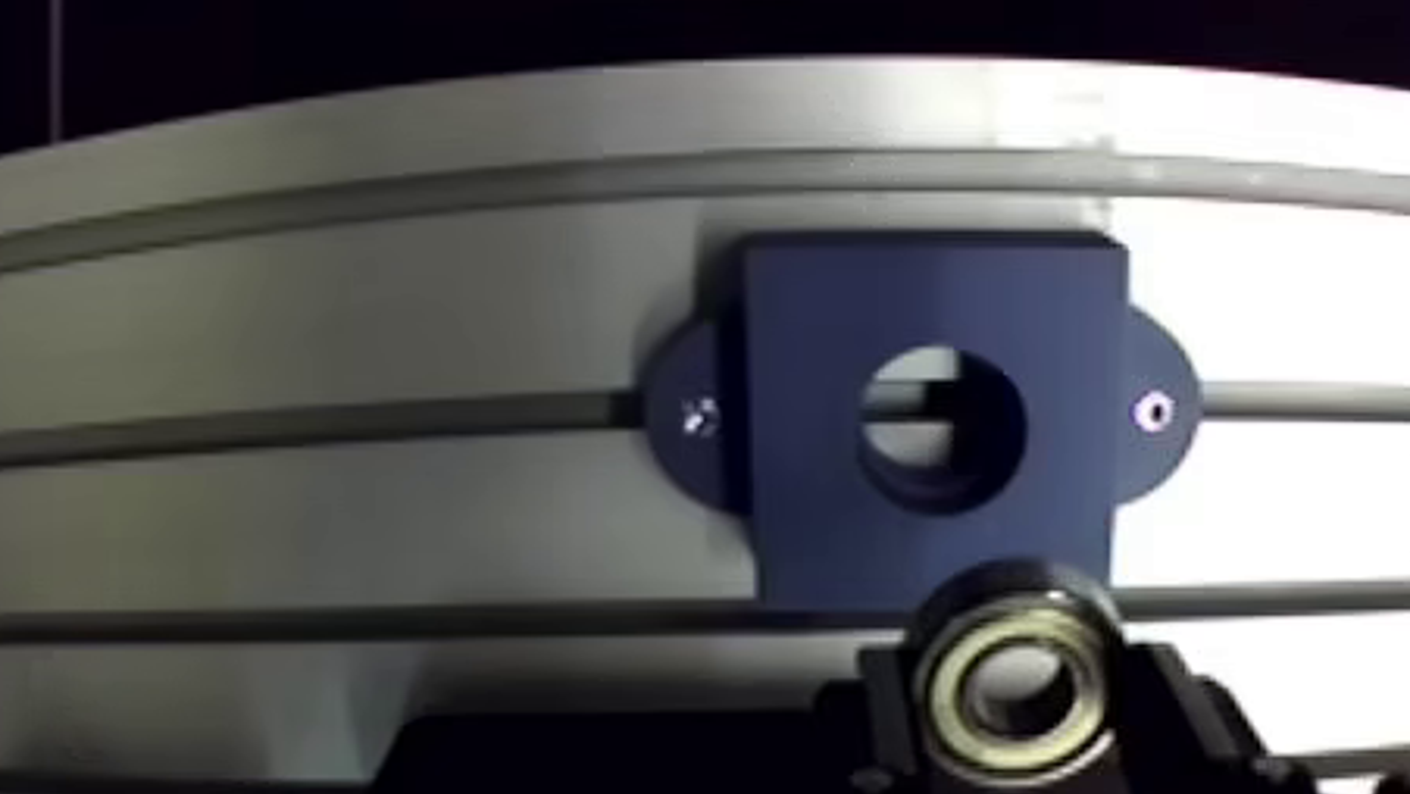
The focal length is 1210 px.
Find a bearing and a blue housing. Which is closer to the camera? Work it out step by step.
Bearing: at (1023, 676), depth ≈ 18.0 cm
Blue housing: at (930, 286), depth ≈ 22.4 cm
Compare the depths: 18.0 < 22.4
Closer: bearing
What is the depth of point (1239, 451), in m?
0.262
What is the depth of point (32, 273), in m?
0.237
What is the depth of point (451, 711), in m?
0.286
